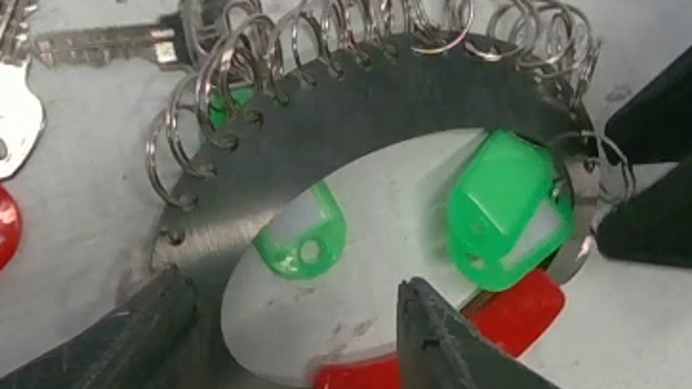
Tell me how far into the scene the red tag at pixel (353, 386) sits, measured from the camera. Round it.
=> about 20 centimeters
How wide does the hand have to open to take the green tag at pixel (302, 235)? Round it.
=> about 2 centimeters
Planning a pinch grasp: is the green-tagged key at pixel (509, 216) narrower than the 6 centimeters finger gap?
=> yes
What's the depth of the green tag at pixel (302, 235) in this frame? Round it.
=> about 20 centimeters
